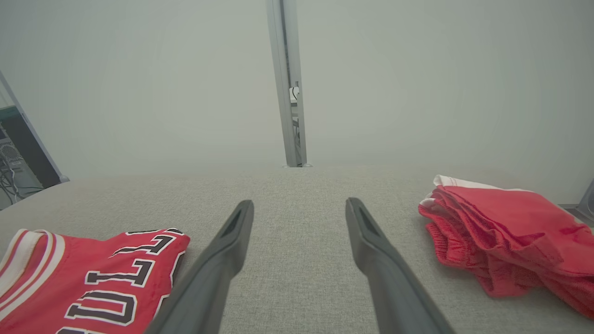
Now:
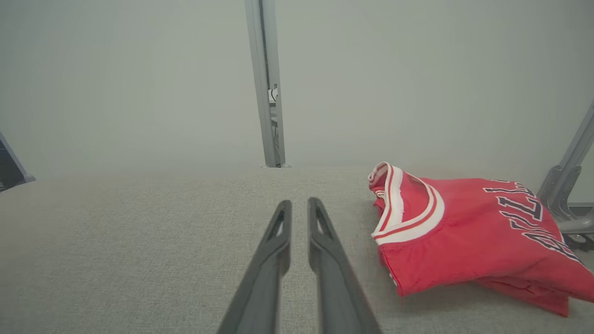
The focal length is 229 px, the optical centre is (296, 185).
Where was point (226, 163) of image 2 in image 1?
[247, 164]
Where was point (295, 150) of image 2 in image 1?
[316, 149]
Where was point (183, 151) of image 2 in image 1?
[205, 153]
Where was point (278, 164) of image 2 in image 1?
[300, 164]
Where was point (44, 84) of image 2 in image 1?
[76, 91]
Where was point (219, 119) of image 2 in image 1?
[240, 120]
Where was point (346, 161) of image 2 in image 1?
[371, 160]
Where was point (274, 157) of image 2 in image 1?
[295, 157]
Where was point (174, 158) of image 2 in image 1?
[197, 160]
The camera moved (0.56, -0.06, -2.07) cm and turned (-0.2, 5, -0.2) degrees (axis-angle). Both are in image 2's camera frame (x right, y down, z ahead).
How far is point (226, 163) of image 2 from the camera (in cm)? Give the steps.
Same point in image 1: (247, 164)
Lens distortion: small
Corrected for the turn = (247, 164) rotated by (0.2, -5, 0.2) degrees = (226, 162)
Parallax in y = 162 - 163 = -1 px, too small to triangulate
Estimated depth ≈ 80.6 cm
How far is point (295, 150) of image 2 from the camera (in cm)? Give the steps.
Same point in image 1: (316, 149)
Lens distortion: small
Corrected for the turn = (316, 149) rotated by (0.2, -5, 0.2) degrees = (296, 148)
Parallax in y = 148 - 150 = -2 px, too small to triangulate
Estimated depth ≈ 77.5 cm
